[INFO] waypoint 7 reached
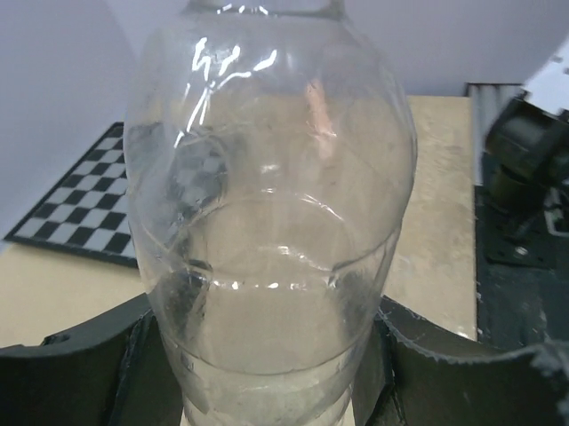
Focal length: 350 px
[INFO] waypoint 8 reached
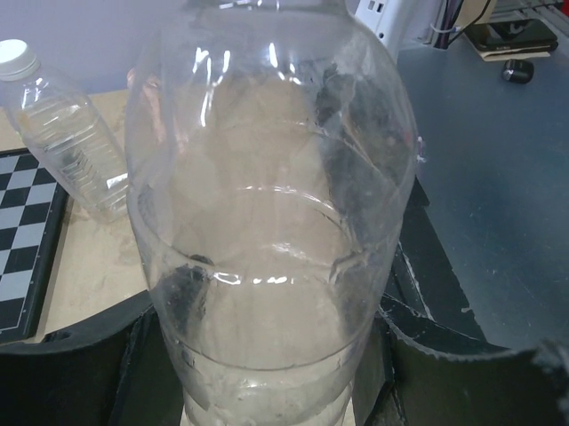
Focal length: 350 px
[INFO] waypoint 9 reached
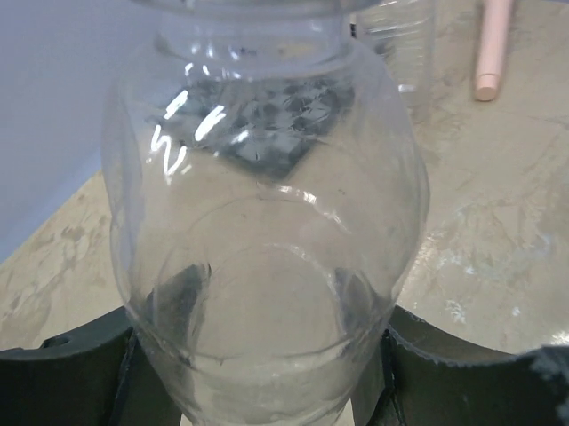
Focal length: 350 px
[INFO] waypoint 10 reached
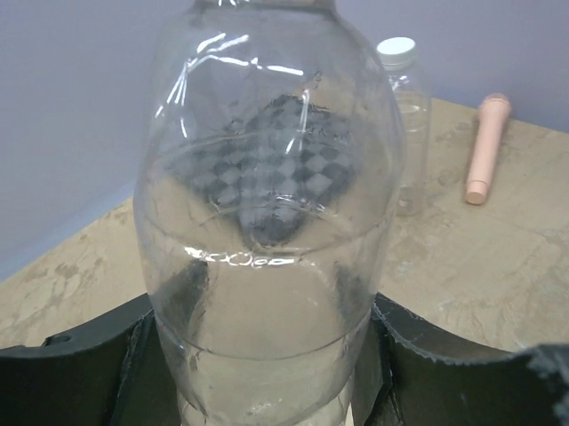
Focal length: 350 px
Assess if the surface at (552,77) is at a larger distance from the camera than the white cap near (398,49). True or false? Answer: true
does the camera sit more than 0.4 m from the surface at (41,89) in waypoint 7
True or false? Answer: true
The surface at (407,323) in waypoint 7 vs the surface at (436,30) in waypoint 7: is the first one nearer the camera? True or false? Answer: true
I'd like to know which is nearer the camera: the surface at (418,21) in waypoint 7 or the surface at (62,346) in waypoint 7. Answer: the surface at (62,346) in waypoint 7
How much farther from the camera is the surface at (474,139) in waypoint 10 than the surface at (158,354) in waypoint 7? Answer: 0.484 m
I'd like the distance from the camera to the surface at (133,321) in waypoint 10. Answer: 0.085 m
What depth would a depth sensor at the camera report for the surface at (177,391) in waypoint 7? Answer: 0.104 m
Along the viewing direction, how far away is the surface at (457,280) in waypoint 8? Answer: 0.404 m
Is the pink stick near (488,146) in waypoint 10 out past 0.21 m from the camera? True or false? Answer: true
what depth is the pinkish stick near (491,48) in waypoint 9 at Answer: 0.454 m
